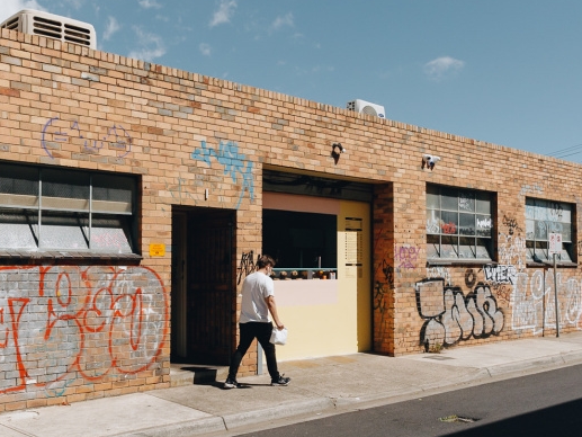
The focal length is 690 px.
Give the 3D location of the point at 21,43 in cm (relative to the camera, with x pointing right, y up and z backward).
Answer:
(-315, 205, -803)

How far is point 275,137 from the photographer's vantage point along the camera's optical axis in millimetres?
10610

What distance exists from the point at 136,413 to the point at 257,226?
357 cm

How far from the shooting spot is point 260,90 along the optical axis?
1049 centimetres

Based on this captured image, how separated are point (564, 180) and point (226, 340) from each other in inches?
414

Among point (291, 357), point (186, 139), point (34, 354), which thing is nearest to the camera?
point (34, 354)

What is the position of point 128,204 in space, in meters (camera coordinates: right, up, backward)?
(-2.12, 0.18, -8.98)

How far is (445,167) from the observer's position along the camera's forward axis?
13618 mm

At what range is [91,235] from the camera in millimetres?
8632

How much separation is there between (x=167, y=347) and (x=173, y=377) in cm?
47

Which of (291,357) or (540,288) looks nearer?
(291,357)

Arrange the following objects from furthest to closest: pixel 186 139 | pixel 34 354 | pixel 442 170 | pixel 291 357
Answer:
pixel 442 170 → pixel 291 357 → pixel 186 139 → pixel 34 354

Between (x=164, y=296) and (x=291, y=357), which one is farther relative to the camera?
(x=291, y=357)

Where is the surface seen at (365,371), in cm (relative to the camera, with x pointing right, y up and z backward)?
(115, -237, -1066)

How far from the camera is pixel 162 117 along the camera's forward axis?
919cm

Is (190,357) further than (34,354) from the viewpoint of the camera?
Yes

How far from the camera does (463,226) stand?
14.2 metres

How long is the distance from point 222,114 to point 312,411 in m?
4.36

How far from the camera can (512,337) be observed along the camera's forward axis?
14922 mm

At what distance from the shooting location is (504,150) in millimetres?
15048

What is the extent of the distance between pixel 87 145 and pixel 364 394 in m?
4.74

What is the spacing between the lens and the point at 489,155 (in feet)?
48.1

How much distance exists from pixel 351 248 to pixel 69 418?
646 centimetres
